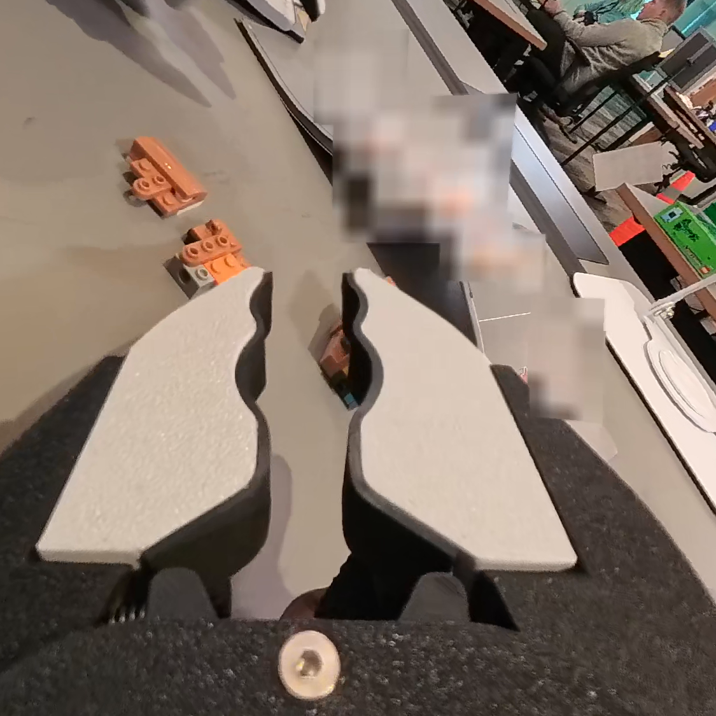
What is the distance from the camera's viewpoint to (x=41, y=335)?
0.147 m

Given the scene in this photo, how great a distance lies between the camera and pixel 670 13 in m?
3.697

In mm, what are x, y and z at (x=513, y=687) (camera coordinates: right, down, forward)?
(14, 30, 54)

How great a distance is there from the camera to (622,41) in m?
3.211

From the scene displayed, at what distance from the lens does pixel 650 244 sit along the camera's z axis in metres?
1.654

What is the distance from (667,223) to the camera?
155.6cm

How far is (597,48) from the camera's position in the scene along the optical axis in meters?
3.306

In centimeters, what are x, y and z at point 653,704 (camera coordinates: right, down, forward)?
(2.9, 3.4, 5.8)

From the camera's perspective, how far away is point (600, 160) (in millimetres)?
3925

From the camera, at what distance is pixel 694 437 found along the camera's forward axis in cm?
43.7

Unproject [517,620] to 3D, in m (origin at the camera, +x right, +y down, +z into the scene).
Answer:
(0.017, 0.029, 0.063)

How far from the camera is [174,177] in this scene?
0.647 feet
